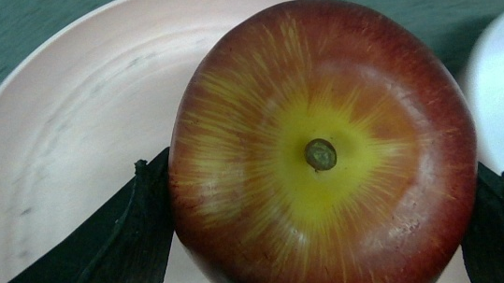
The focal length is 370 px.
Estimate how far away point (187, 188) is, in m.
0.079
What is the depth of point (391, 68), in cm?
7.9
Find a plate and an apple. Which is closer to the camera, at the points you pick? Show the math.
Plate: at (86, 108), depth: about 18.0 cm
Apple: at (324, 155), depth: about 7.5 cm
Comparison: 7.5 < 18.0
Answer: apple
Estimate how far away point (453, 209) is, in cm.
7.6
